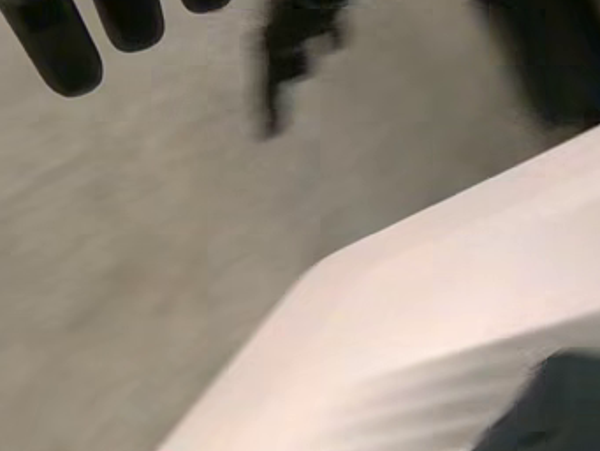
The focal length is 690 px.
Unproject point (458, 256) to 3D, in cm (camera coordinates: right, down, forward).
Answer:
(15.1, 2.9, 65.5)

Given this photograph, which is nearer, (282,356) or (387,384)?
(387,384)

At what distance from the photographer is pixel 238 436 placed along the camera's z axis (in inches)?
25.59

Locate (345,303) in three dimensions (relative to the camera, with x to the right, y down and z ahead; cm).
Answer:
(5.0, 8.4, 74.6)

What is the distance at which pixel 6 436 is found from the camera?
65.1cm

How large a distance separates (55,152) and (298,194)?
0.36 m

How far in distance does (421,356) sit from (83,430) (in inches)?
14.38

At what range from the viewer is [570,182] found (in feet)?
2.07

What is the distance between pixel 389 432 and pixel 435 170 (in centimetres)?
85.8

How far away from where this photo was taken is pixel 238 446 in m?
0.63

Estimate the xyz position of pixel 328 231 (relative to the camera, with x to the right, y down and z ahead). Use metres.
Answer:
(0.043, 0.009, 1.034)

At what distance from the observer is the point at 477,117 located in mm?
1457

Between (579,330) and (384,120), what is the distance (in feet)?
2.76

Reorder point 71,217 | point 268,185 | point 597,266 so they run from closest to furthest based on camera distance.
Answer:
1. point 597,266
2. point 71,217
3. point 268,185

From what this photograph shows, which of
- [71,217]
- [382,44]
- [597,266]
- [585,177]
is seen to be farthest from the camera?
[382,44]

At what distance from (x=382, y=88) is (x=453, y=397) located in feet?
2.88

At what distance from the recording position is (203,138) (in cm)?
93.6

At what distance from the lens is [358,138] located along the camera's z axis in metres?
1.16

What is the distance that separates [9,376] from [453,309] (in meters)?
0.42

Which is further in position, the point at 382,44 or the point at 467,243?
the point at 382,44

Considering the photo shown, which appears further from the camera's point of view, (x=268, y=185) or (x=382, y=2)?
(x=382, y=2)

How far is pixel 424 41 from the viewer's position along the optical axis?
4.661 ft

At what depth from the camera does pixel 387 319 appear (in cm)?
63.8
